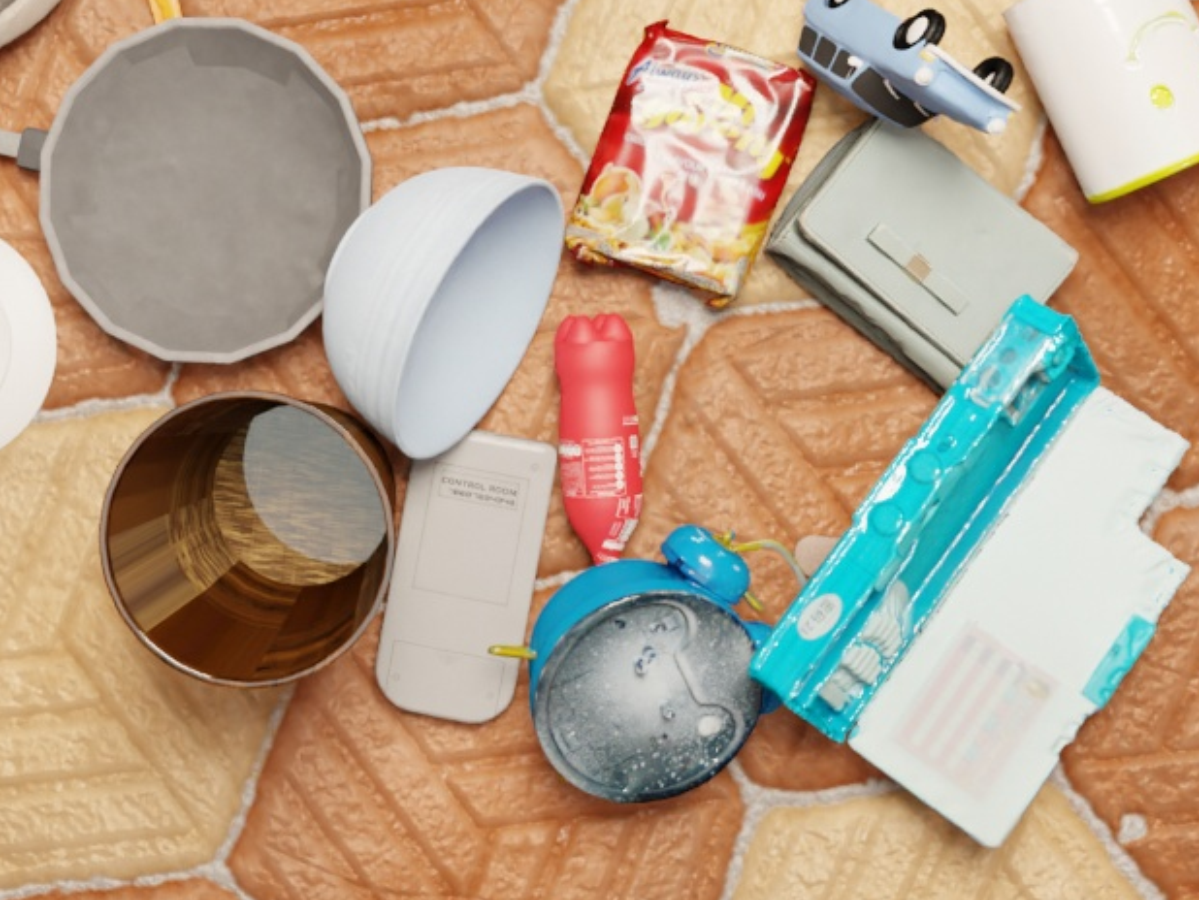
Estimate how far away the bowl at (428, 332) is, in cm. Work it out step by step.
Opposite edges: (440, 168), (439, 455)
True size ≈ 14.2 cm
Size in the image = sqrt((440 - 439)^2 + (455 - 168)^2) = 287 px
Focal length ≈ 1780 px
Distance from the camera = focal length * true size / size in the image = 1780 * 14.2 / 287 = 88.1 cm
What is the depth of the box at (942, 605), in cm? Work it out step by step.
Opposite edges: (1071, 320), (785, 707)
True size ≈ 23.7 cm
Size in the image = sqrt((1071 - 785)^2 + (707 - 320)^2) = 481 px
Distance from the camera = focal length * true size / size in the image = 1780 * 23.7 / 481 = 87.7 cm
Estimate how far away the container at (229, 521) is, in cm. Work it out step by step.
Opposite edges: (100, 538), (391, 538)
True size ≈ 14.2 cm
Size in the image = 391 - 100 = 291 px
Distance from the camera = focal length * true size / size in the image = 1780 * 14.2 / 291 = 86.9 cm
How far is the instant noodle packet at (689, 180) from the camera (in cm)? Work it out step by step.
Opposite edges: (733, 47), (651, 273)
True size ≈ 12.3 cm
Size in the image = sqrt((733 - 651)^2 + (273 - 47)^2) = 240 px
Distance from the camera = focal length * true size / size in the image = 1780 * 12.3 / 240 = 91.2 cm
